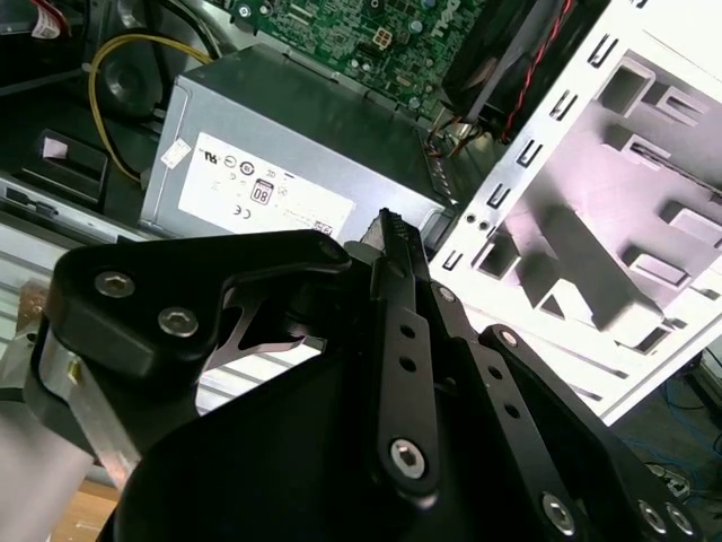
How far away does the spot at <684, 229> sit from the point where this was shot in inches? Number only. Answer: 14.5
Where along the depth axis is the motherboard at <372, 34>, counting from the camera in inches? Number only. Answer: 11.9
Is it more than 19 inches from the camera to the power supply at <295, 125>? True or false? Answer: False
i need the depth for the holder at <587, 260>
[inches] Number only. Answer: 12.6
Depth of the spot at <292, 54> from the viewer in inches? Number only. Answer: 12.5
Quick one: depth of the spot at <624, 453> in inches? Number only. Answer: 3.4
Checking: how far is the spot at <607, 244> from my camera right now in inches? Number only. Answer: 15.4
